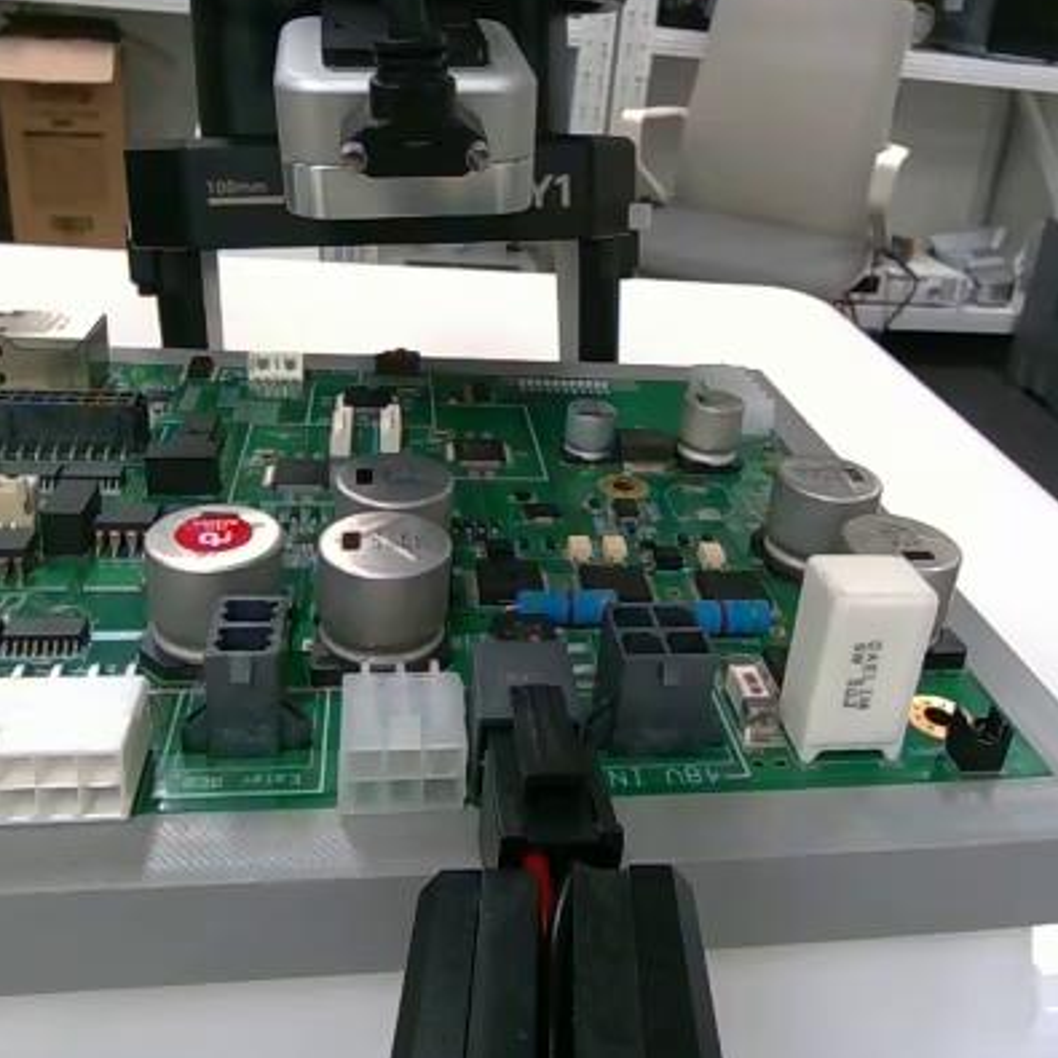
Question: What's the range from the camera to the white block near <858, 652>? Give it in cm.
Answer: It's 12.3 cm away.

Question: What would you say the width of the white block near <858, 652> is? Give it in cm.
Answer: Around 1.5 cm, I'd say.

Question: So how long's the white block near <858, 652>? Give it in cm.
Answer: 2.4 cm, roughly.

